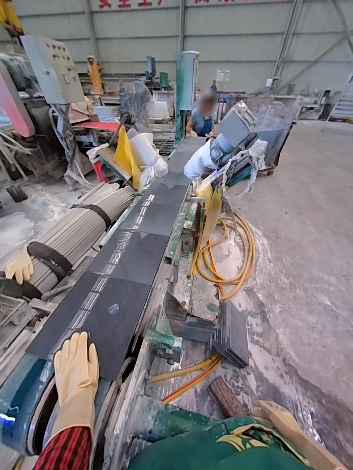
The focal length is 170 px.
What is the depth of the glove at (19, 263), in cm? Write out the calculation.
Edges: (6, 278), (30, 256)
Real size: about 16.6 cm
Size in pixels = sqrt((30 - 6)^2 + (278 - 256)^2) = 33 px
Depth = focal length * real size / size in pixels = 170 * 16.6 / 33 = 85.5 cm
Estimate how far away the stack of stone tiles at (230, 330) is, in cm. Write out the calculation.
Edges: (230, 300), (235, 366)
Real size: about 46.0 cm
Size in pixels = sqrt((235 - 230)^2 + (366 - 300)^2) = 66 px
Depth = focal length * real size / size in pixels = 170 * 46.0 / 66 = 118.5 cm
